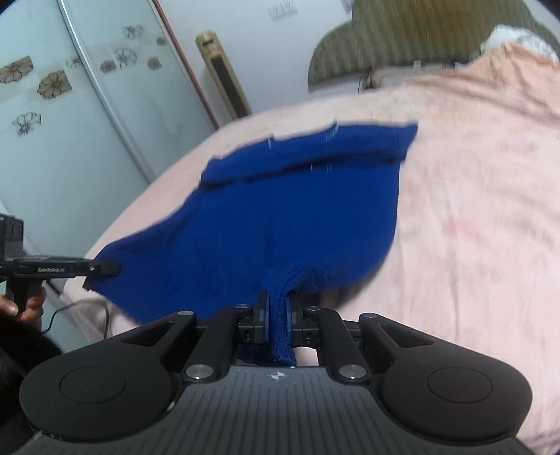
Input: The spot at pixel (435, 149) — depth?
Output: 13.7 in.
Input: which of the spot at pixel (311, 312) and the pink blanket seen at (473, 210) does the camera see from farther away
Output: The pink blanket seen at (473, 210).
Input: Is it the spot at pixel (255, 320) or the spot at pixel (251, 37) that's closer to the camera?
Output: The spot at pixel (255, 320).
Input: What distance separates the spot at pixel (280, 238) from the spot at pixel (255, 320)?
Output: 8.6 in.
Input: Is the spot at pixel (202, 205) nearer to the point the photo was taken from than the spot at pixel (280, 238)? Return a boolean.
Output: False
Input: What's the z-distance of the spot at pixel (381, 189) from the camera?
Output: 12.3 in.
Input: Report the point-to-point distance between the spot at pixel (311, 312) and the spot at pixel (435, 149).
Output: 15.2 in.
